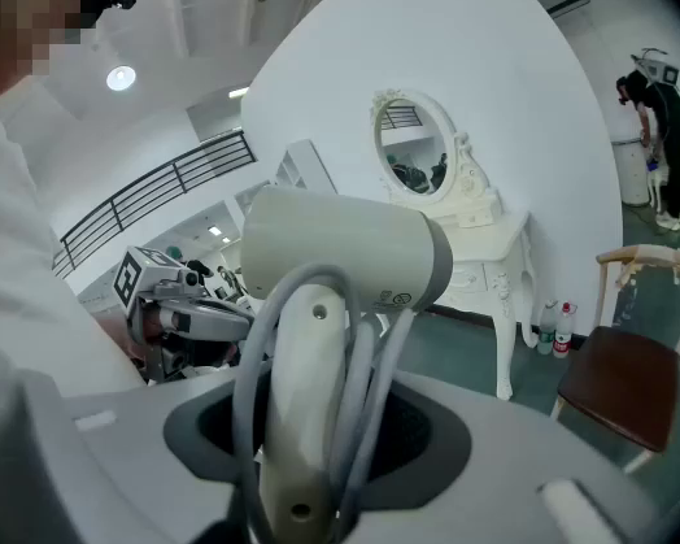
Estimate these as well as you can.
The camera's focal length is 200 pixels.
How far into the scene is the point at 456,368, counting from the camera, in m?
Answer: 1.016 m
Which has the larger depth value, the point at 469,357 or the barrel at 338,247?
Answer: the point at 469,357
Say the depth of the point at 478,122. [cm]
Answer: 64.2 cm
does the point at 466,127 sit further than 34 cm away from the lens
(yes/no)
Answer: yes
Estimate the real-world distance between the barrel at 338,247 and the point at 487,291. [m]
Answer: 0.735 m
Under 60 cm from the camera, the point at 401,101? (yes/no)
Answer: no
